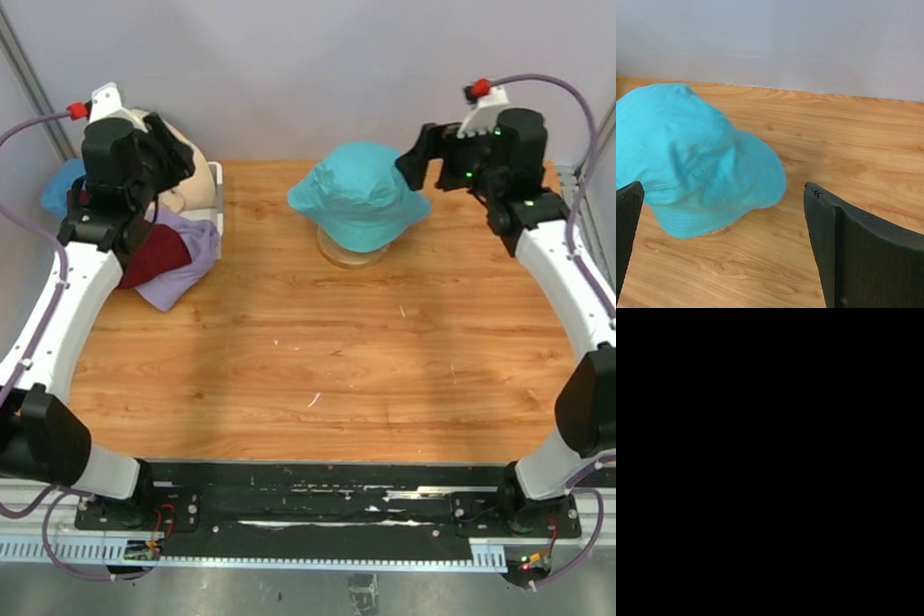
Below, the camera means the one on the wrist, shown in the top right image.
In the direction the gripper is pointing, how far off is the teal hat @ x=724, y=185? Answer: 8.6 cm
